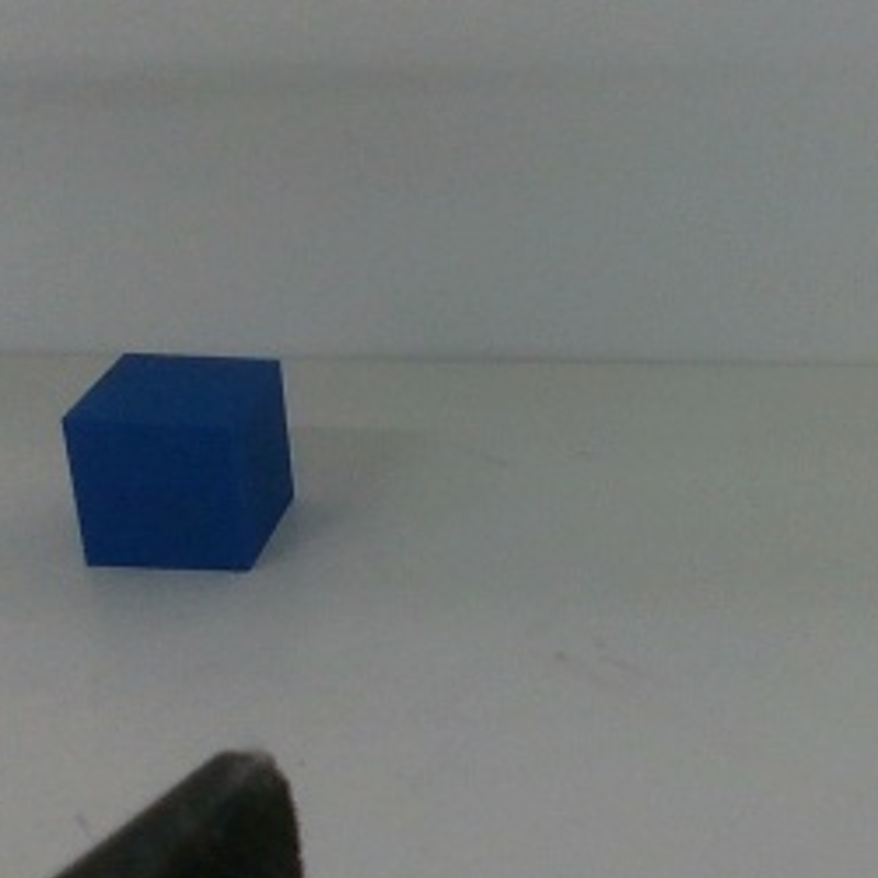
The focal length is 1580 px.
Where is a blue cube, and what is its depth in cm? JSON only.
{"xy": [180, 435], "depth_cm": 47.6}
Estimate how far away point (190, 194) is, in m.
0.633
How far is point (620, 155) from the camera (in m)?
0.627
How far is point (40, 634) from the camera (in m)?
0.463
